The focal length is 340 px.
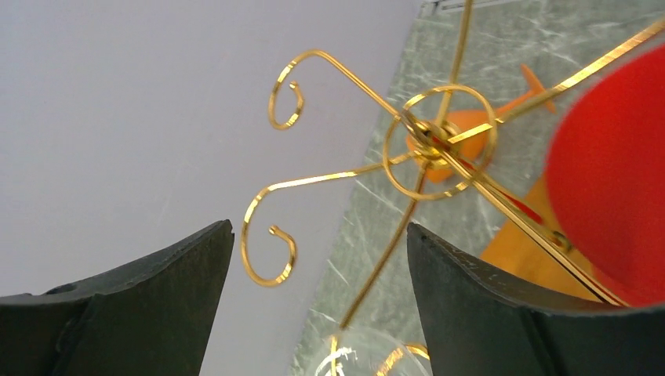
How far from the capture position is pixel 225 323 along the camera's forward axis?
0.499 meters

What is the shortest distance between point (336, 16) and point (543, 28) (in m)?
0.295

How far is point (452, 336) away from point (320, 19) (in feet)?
1.647

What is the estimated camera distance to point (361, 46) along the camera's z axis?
565 millimetres

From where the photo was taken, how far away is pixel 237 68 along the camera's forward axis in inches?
17.03

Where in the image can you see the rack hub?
[427,141]

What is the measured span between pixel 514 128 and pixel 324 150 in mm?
279

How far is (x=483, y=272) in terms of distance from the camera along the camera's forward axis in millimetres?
91

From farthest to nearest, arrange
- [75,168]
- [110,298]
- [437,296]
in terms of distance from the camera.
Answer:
[75,168] > [437,296] > [110,298]

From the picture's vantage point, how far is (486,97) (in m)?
0.492

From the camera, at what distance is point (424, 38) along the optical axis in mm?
600

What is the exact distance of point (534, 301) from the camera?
6.7 centimetres

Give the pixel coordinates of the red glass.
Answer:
(612, 180)

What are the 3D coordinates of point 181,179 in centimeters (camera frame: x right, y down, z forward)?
(-18.5, -1.3, 41.5)

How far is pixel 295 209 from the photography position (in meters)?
0.542

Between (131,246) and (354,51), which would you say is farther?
(354,51)

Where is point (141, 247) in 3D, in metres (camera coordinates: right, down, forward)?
(-0.226, 0.068, 0.400)

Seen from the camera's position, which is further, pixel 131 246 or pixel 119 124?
pixel 131 246

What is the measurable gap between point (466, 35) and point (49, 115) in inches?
22.26
